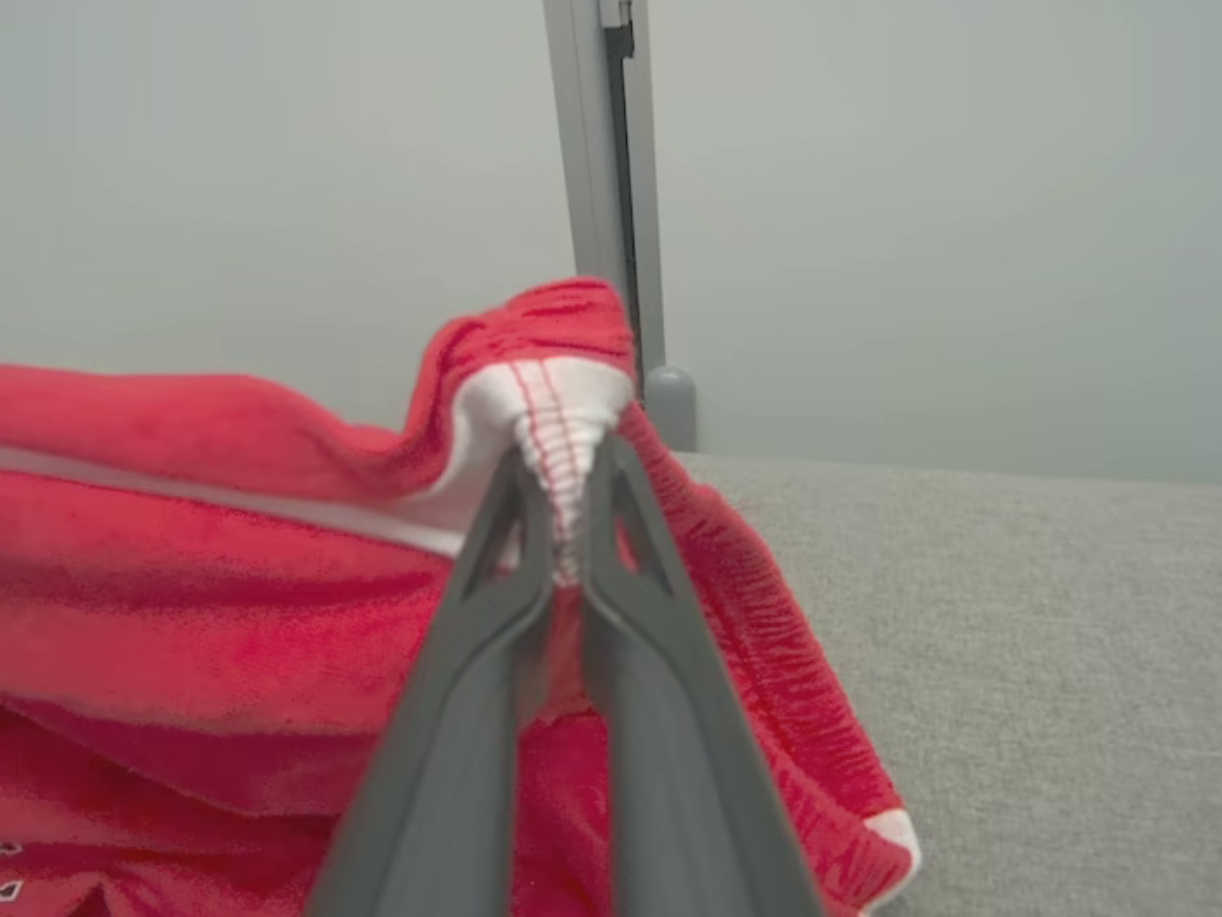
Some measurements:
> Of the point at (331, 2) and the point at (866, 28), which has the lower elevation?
point at (866, 28)
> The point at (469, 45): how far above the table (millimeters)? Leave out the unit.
131
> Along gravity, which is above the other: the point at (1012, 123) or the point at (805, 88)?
point at (805, 88)
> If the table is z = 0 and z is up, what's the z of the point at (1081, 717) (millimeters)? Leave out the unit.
0
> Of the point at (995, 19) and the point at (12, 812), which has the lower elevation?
point at (12, 812)
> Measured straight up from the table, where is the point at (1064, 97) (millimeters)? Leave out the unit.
95
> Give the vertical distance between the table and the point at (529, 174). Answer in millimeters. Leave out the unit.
41
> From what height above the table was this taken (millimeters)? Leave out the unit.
180
